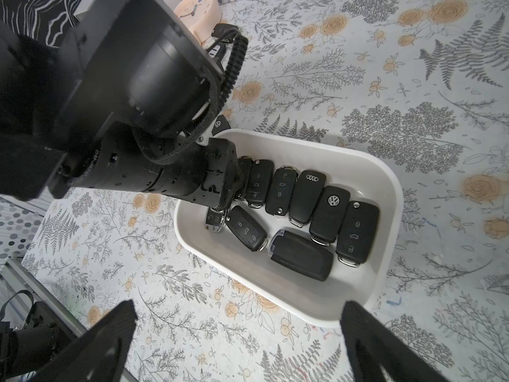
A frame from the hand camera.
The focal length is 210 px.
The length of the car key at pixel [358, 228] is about seven centimetres.
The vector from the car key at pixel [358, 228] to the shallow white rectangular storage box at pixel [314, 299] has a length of nine centimetres.
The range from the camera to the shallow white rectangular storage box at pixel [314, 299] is twenty-four centimetres.
